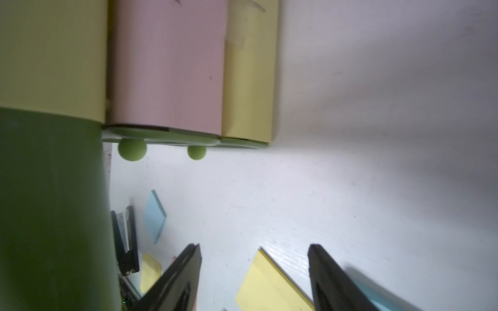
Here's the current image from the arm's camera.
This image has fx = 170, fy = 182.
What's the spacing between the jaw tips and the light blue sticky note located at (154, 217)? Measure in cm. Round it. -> 36 centimeters
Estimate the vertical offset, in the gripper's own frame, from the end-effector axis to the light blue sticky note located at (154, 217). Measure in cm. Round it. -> down by 19 centimeters
